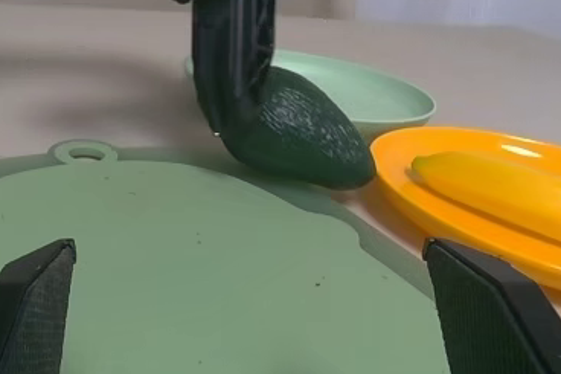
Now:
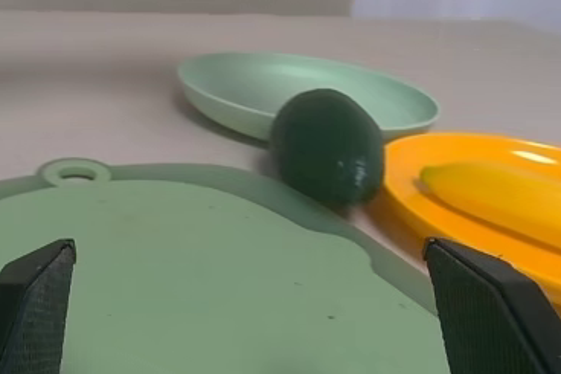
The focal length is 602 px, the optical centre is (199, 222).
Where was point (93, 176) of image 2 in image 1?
[101, 156]
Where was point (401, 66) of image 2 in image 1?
[403, 66]
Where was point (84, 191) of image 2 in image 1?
[93, 171]
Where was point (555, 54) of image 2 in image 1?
[556, 59]
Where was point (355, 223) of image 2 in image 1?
[351, 208]
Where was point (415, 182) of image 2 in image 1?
[407, 171]
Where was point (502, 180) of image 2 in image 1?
[490, 170]
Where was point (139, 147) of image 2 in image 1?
[146, 133]
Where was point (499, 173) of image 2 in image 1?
[488, 163]
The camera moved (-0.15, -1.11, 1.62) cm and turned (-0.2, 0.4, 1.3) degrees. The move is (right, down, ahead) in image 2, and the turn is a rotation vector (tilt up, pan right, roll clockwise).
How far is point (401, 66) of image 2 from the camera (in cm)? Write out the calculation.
Match in image 1: (403, 66)
Lens distortion: small
With the camera's turn undone = (403, 66) rotated by (0.2, -0.4, -1.3) degrees = (395, 60)
Parallax in x = 395 - 401 = -6 px, too small to triangulate
Depth by eye: about 60.4 cm
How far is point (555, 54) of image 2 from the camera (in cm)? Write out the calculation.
Match in image 1: (556, 59)
Lens distortion: small
With the camera's turn undone = (556, 59) rotated by (0.2, -0.4, -1.3) degrees = (547, 49)
Parallax in x = 547 - 555 = -8 px, too small to triangulate
Depth by eye: about 77.5 cm
